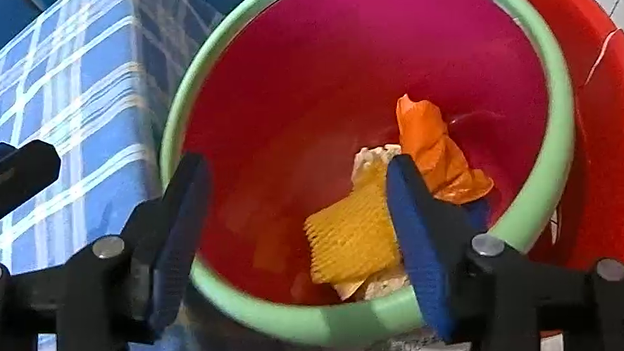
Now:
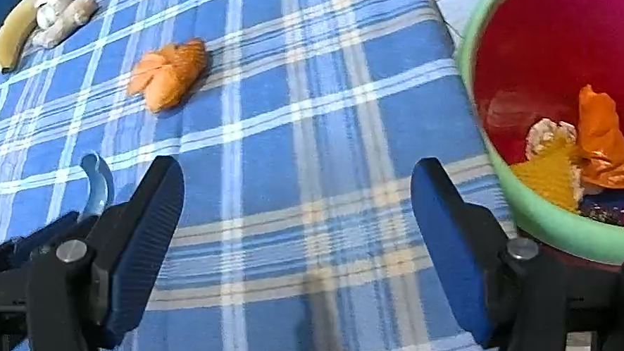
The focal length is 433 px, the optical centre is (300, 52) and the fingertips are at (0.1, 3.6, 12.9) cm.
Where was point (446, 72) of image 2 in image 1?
[130, 159]
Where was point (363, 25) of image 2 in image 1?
[84, 124]
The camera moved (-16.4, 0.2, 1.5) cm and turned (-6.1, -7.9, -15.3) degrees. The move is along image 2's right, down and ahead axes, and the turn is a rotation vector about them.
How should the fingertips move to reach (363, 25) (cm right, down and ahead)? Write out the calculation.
In image 1: (84, 124)
Lens distortion: too large to triangulate
Estimated depth ~ 29.2 cm
Right of the camera = (x - centre x) * depth / focal length = (363 - 300) * 29.2 / 433 = 4.2 cm
Down from the camera = (y - centre y) * depth / focal length = (25 - 52) * 29.2 / 433 = -1.8 cm
Offset = (right, down, depth) - fingertips = (4.2, -1.8, 29.2) - (0.1, 3.6, 12.9) = (4.1, -5.4, 16.3) cm
Between the fingers? no
